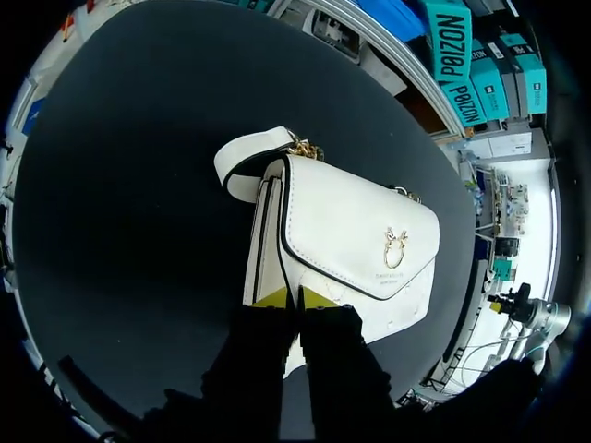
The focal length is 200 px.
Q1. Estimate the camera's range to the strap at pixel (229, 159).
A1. Measured from the camera, the strap at pixel (229, 159) is 11.9cm away.

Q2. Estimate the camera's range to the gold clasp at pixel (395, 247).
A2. Measured from the camera, the gold clasp at pixel (395, 247) is 14.3cm away.

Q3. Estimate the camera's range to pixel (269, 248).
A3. Measured from the camera, pixel (269, 248) is 10.8cm away.

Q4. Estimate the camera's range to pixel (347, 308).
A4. Measured from the camera, pixel (347, 308) is 8.3cm away.

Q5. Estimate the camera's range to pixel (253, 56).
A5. Measured from the camera, pixel (253, 56) is 13.5cm away.

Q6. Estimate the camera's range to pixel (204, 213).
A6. Measured from the camera, pixel (204, 213) is 12.2cm away.

